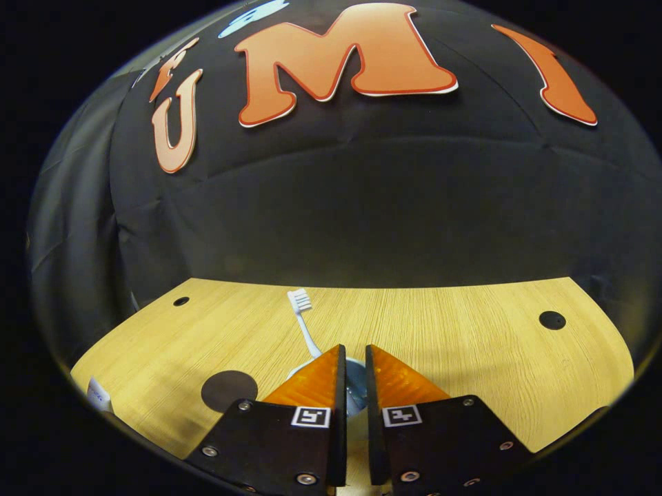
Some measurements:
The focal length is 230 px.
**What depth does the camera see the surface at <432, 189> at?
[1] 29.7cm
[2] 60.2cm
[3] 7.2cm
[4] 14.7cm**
1

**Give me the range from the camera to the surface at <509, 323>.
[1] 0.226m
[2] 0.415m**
1

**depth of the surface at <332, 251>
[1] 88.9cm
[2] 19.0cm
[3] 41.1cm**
3

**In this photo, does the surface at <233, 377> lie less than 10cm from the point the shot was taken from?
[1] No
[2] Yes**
1

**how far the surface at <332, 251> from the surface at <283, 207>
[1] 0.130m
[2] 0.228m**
1

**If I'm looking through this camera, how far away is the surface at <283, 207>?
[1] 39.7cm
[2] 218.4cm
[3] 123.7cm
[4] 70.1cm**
1

